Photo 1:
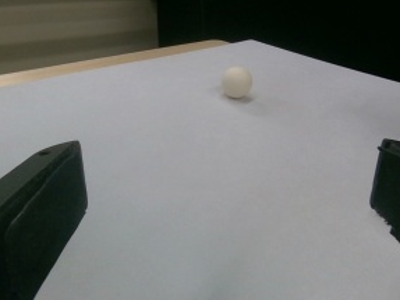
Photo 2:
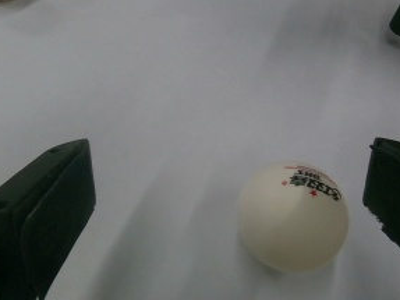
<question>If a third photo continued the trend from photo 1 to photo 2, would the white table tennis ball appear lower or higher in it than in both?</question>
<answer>lower</answer>
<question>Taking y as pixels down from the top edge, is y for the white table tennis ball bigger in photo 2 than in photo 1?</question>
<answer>yes</answer>
